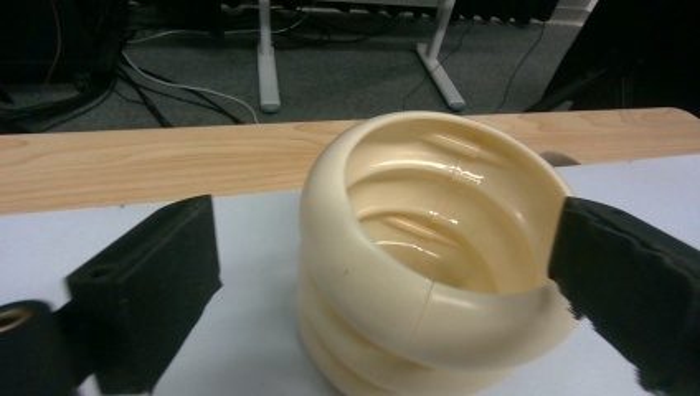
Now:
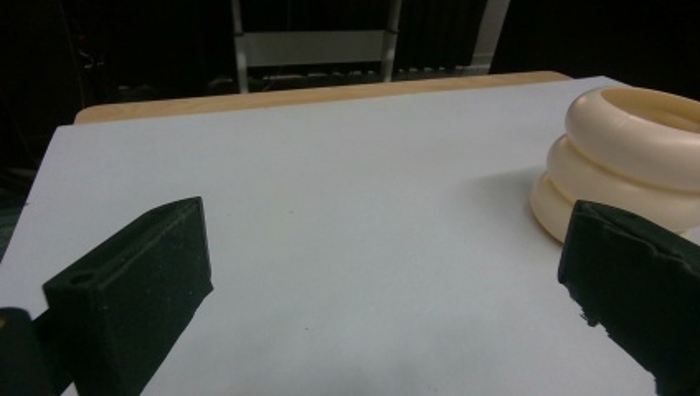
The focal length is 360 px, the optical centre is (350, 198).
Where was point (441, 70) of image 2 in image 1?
[512, 22]
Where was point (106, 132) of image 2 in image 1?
out of view
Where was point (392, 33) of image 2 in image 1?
out of view
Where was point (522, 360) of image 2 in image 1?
out of view
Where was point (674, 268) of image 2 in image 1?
on the gripper
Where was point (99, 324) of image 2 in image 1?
on the gripper
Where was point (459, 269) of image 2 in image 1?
out of view
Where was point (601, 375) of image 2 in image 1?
out of view
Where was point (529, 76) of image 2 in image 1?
[641, 124]
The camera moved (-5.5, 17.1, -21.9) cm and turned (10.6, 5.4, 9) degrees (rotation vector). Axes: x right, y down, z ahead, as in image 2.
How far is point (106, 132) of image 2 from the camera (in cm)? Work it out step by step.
Match in image 1: out of view, so can't triangulate
Depth by eye ≈ 34.9 cm
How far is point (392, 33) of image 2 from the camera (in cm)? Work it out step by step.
Match in image 1: out of view, so can't triangulate
Depth by eye ≈ 181.0 cm
